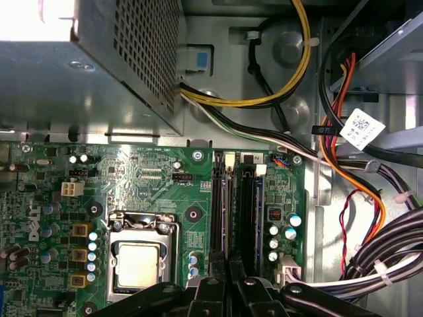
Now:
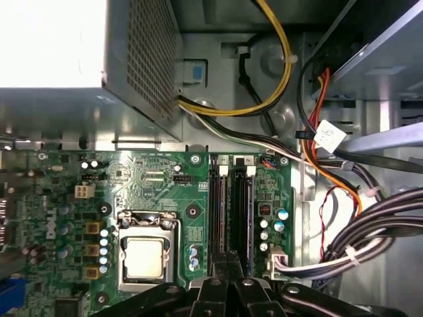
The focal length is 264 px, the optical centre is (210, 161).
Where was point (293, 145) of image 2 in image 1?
[307, 142]
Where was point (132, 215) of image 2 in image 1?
[125, 217]
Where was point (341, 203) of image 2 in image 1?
[359, 209]
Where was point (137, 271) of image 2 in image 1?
[129, 280]
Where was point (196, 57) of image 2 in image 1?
[201, 42]
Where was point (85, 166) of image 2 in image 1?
[73, 160]
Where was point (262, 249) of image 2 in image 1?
[270, 259]
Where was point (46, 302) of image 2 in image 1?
[26, 312]
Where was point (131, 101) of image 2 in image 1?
[120, 74]
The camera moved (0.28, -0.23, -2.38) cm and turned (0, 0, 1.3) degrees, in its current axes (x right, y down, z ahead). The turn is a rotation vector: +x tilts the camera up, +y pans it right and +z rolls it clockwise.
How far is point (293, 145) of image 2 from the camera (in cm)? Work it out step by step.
Same point in image 1: (307, 142)
Lens distortion: small
Corrected for the turn = (307, 142) rotated by (0, 0, -1.3) degrees = (307, 140)
Disparity in x = 307 - 293 = 14 px
Pixels from centre = 307 - 210 = 97 px
Depth = (focal length · move right - pixels from centre · move ahead) / disparity = (264 · 0.28 - 97 · (-2.38)) / 14 = (73.92 - (-230.86)) / 14 = 304.78 / 14 = 21.8 cm
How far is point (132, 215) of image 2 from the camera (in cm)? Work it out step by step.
Same point in image 1: (125, 217)
Lens distortion: small
Corrected for the turn = (125, 217) rotated by (0, 0, -1.3) degrees = (126, 219)
Disparity in x = 126 - 132 = -6 px, too small to triangulate
Estimated depth ≈ 21.5 cm
